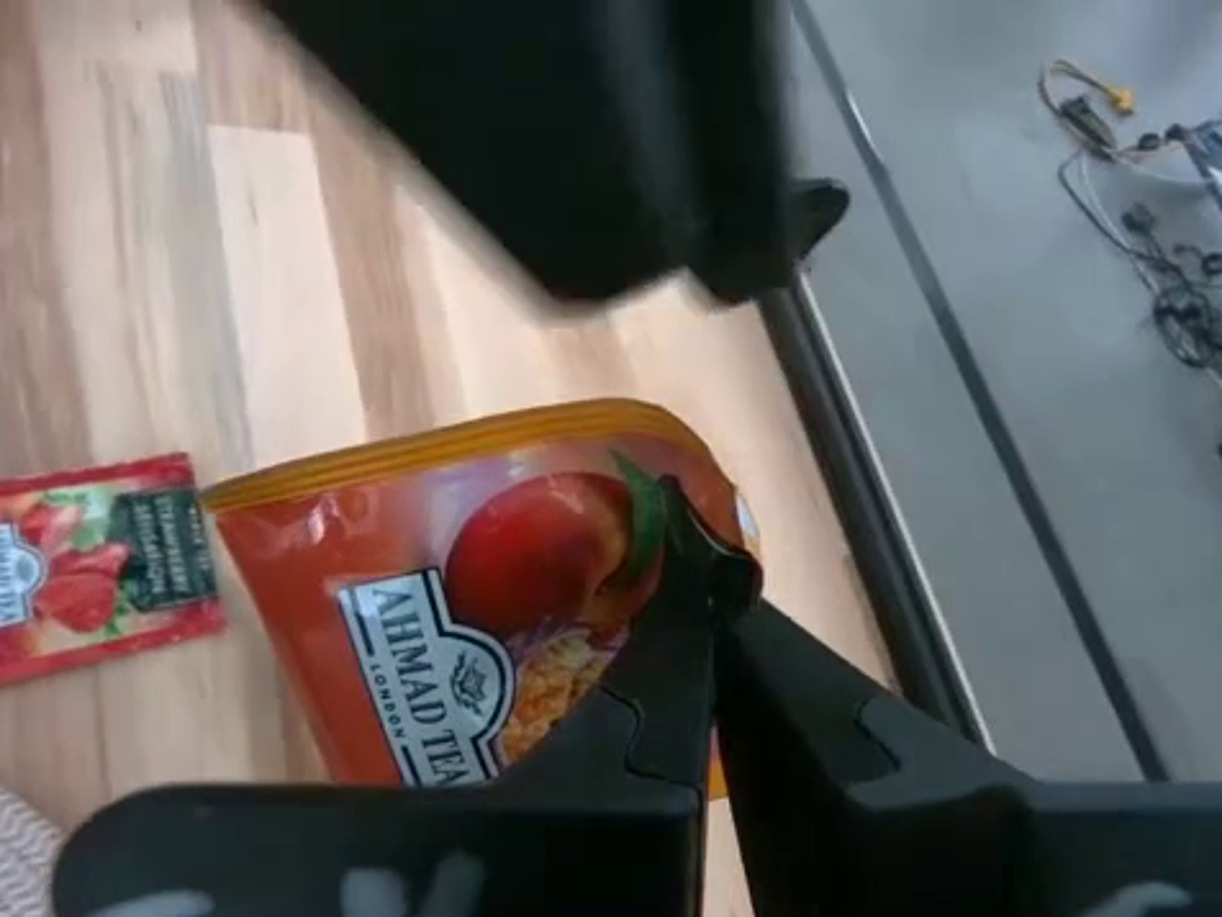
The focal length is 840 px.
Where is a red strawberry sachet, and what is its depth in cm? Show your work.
Location: (70, 548)
Endpoints: (60, 474), (88, 664)
Size in pixels = sqrt((88 - 60)^2 + (664 - 474)^2) = 192 px
Actual size ≈ 6.5 cm
Depth = focal length * actual size / size in pixels = 840 * 6.5 / 192 = 28.4 cm
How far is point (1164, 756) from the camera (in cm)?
171.1
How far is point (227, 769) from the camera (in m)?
0.269
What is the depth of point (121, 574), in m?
0.273
